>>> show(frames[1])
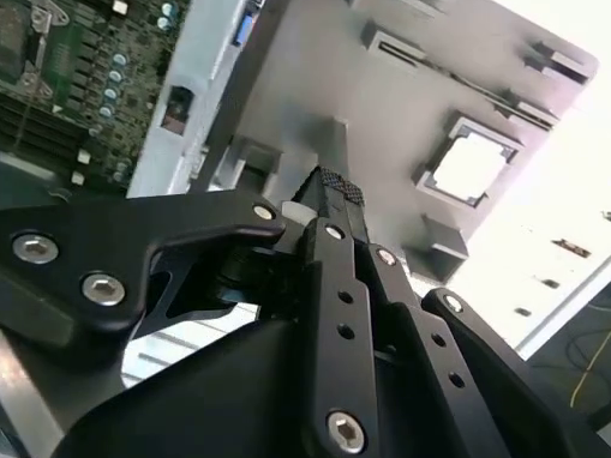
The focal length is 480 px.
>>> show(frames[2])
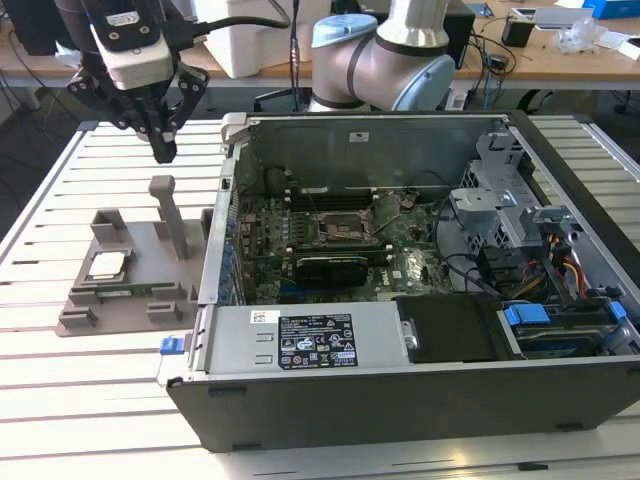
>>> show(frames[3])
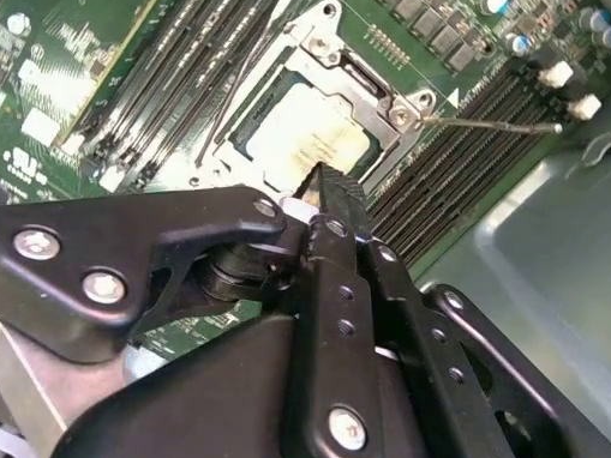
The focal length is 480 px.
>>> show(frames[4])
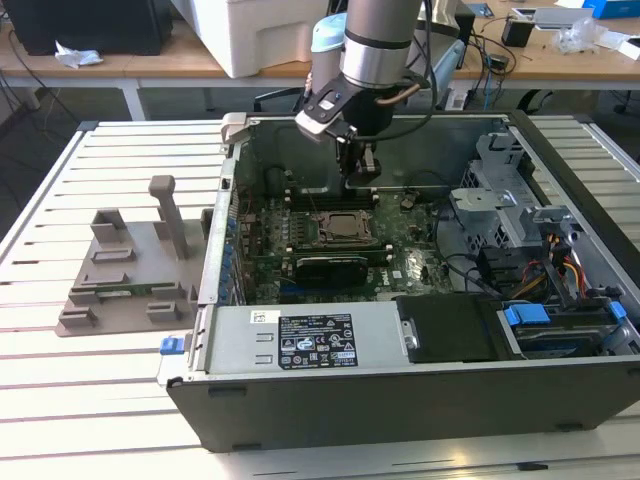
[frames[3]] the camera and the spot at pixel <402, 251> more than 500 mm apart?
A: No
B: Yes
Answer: A
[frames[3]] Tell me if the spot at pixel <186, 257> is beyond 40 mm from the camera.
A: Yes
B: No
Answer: A
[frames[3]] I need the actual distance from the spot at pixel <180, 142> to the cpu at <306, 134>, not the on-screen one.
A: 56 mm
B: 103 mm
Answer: A
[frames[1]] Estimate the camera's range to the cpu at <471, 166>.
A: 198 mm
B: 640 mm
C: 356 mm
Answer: C
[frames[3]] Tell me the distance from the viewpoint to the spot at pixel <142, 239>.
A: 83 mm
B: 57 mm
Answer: A
